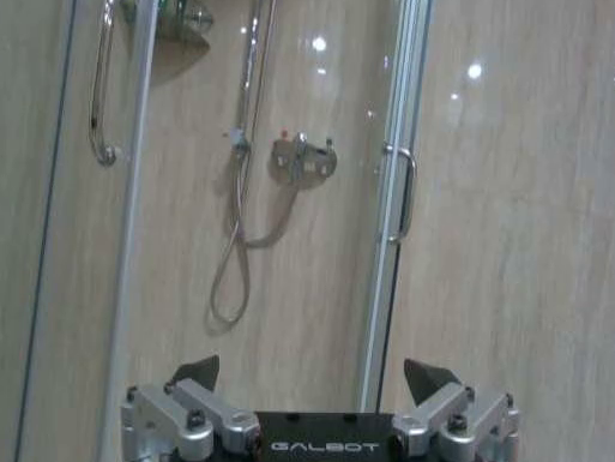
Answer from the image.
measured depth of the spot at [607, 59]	1.27 meters
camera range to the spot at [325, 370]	1.24 meters
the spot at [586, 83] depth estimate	1.27 meters
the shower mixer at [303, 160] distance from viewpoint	1.26 meters
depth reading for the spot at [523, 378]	1.23 meters
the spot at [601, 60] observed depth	1.27 meters
